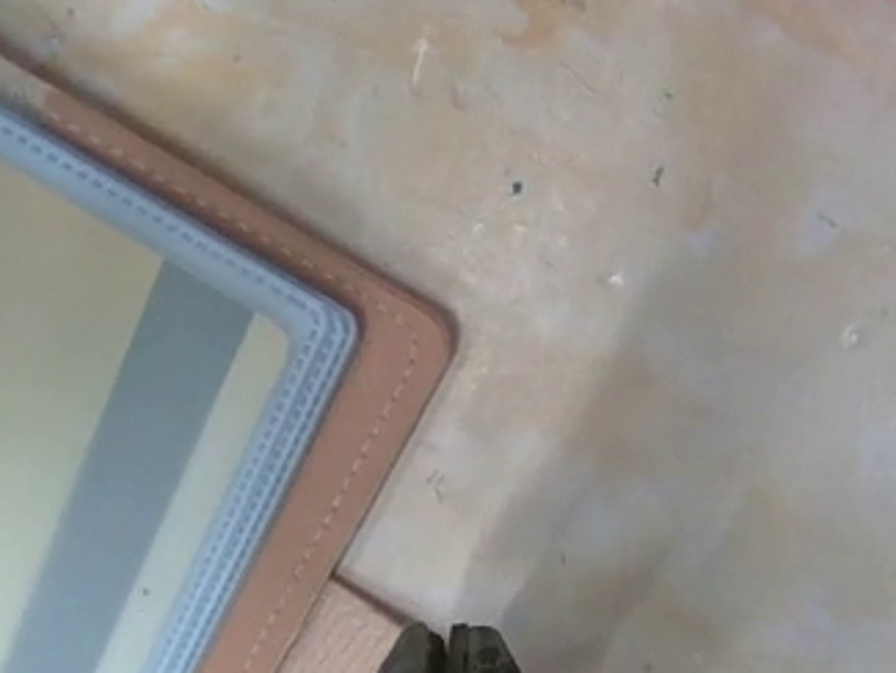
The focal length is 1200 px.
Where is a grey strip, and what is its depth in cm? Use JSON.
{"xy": [197, 324], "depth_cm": 14.8}
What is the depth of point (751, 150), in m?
0.134
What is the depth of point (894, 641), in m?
0.151
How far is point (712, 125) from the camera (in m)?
0.134
